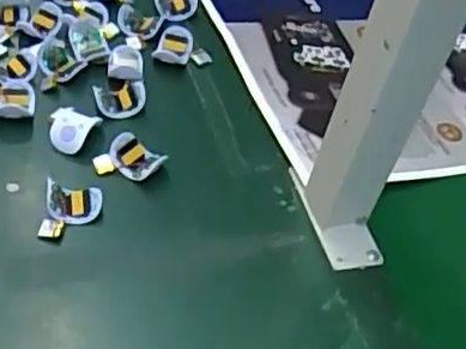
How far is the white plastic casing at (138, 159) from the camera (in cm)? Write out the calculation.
Opposite edges: (111, 141), (157, 171)
Actual size ≈ 4.3 cm
Size in pixels = √((157 − 111)² + (171 − 141)²) = 55 px
Focal length ≈ 710 px
Distance from the camera = focal length × actual size / size in pixels = 710 × 4.3 / 55 = 55.5 cm
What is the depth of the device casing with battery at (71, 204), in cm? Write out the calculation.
Opposite edges: (45, 201), (103, 201)
Actual size ≈ 4.2 cm
Size in pixels = 103 − 45 = 58 px
Distance from the camera = focal length × actual size / size in pixels = 710 × 4.2 / 58 = 51.4 cm
